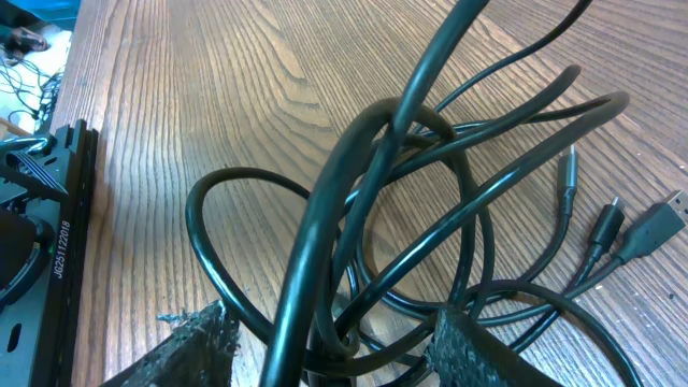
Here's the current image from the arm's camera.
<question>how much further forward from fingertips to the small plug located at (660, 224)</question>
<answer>Roughly 2.9 inches.</answer>
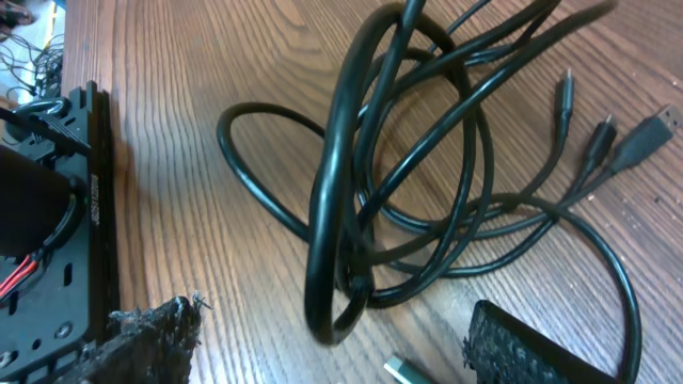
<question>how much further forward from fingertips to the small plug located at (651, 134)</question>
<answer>Roughly 4.0 inches.</answer>
